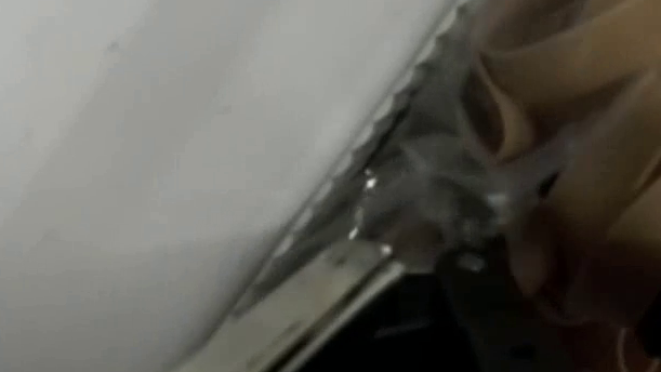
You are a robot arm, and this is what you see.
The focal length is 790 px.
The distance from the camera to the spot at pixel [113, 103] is 14.9 cm.
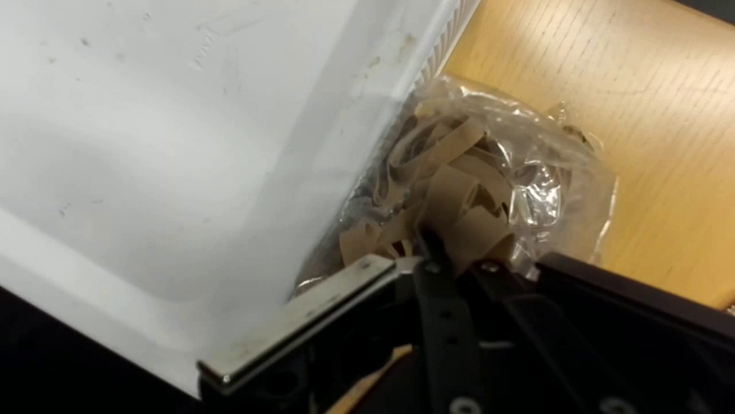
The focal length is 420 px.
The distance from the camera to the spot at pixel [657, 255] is 35.9 cm.
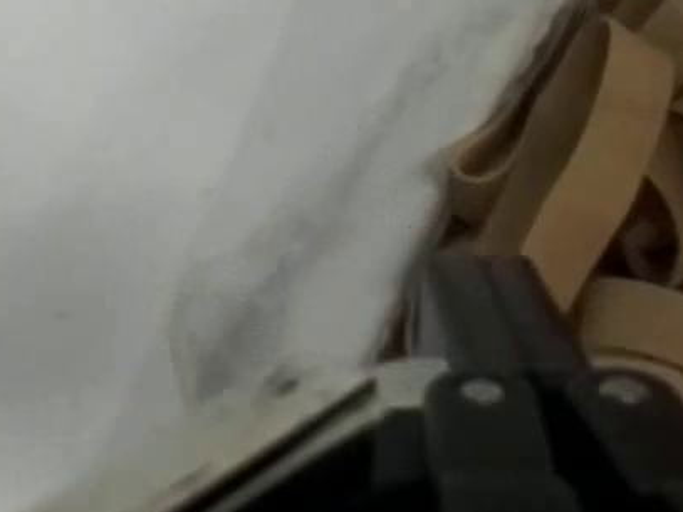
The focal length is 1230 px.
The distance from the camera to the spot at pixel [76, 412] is 26.7 cm.
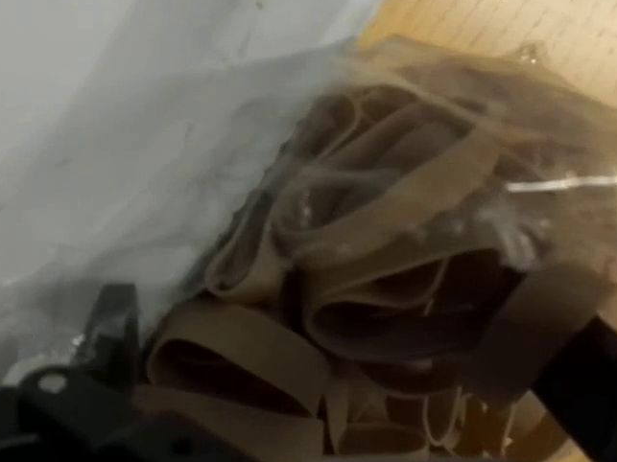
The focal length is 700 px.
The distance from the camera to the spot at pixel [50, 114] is 15.3 cm.
